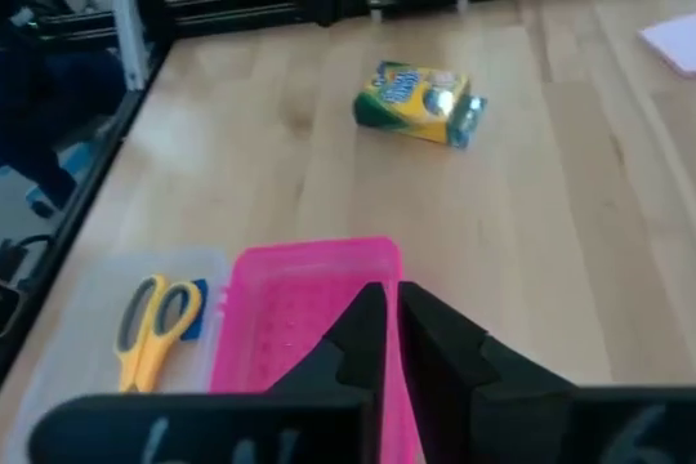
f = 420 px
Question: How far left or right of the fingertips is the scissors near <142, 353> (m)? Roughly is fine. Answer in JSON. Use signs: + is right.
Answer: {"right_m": -0.18}

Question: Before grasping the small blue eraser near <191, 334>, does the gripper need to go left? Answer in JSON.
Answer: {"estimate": true}

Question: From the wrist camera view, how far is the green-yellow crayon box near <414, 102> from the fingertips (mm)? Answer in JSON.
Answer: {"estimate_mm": 326}

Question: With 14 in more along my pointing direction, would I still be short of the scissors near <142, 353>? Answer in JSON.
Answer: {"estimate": false}

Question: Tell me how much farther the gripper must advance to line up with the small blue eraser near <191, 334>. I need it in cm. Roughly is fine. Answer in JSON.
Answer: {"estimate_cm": 19}

